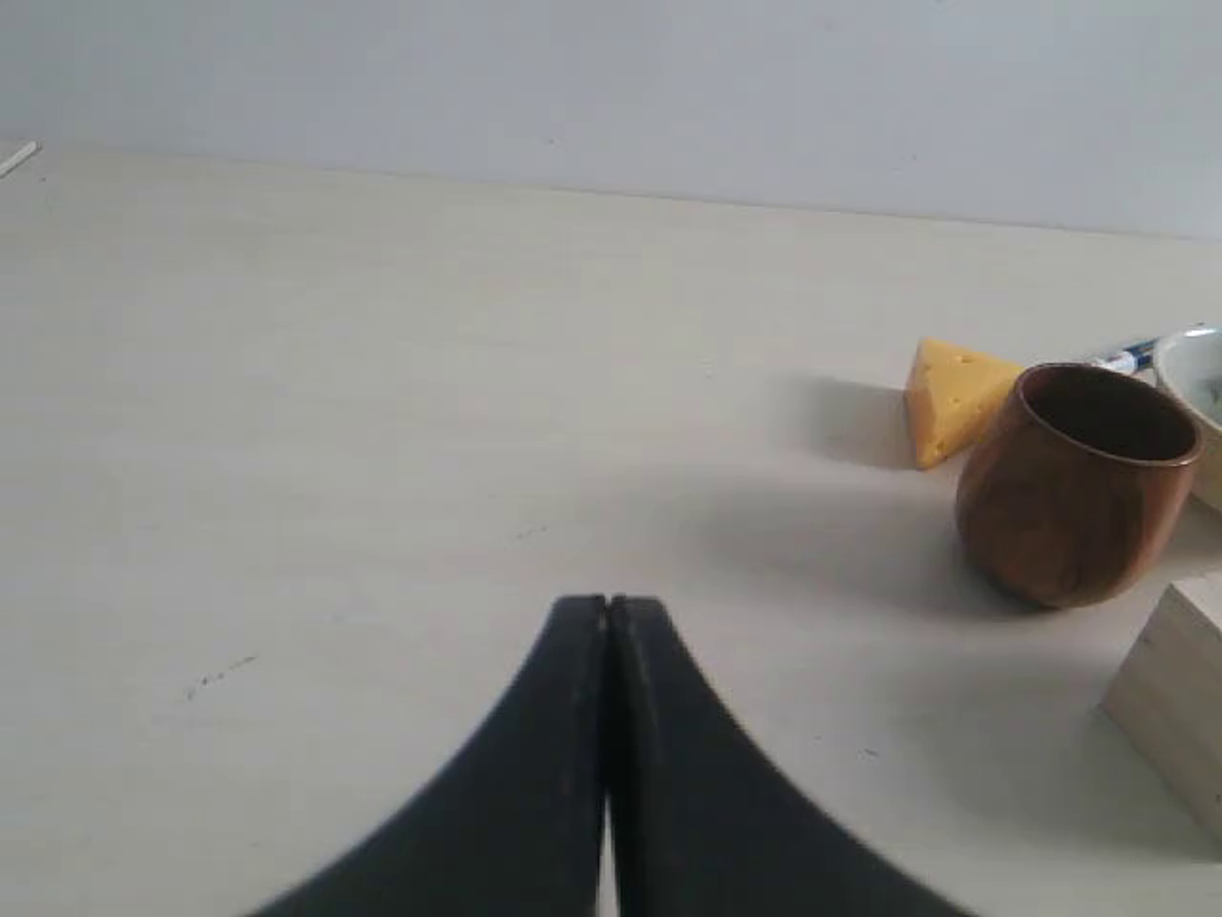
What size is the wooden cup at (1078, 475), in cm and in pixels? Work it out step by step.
Real span ≈ 9.6 cm
Endpoints: (1017, 598), (1128, 377)
Span in the image = √((1128 - 1017)² + (598 - 377)²) = 247 px
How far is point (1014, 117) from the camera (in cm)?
63.1
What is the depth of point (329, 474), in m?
0.408
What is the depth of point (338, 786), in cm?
28.7
